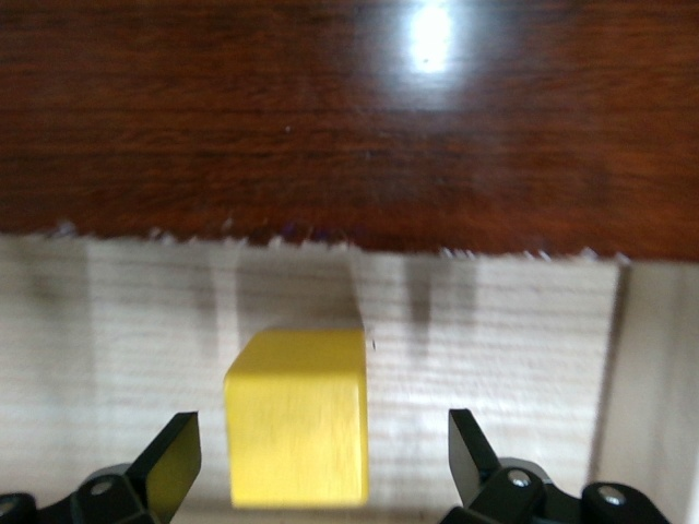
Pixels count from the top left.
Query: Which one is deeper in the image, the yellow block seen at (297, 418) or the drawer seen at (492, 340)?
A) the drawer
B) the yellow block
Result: A) the drawer
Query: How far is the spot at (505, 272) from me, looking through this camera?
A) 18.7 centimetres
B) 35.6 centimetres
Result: A) 18.7 centimetres
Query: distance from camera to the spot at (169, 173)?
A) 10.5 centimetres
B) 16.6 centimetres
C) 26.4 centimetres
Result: A) 10.5 centimetres
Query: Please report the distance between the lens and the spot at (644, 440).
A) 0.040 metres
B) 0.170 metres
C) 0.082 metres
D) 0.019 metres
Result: B) 0.170 metres
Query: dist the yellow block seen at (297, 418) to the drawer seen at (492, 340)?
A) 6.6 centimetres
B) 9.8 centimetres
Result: B) 9.8 centimetres
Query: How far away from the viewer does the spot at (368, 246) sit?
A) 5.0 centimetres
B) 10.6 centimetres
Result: B) 10.6 centimetres
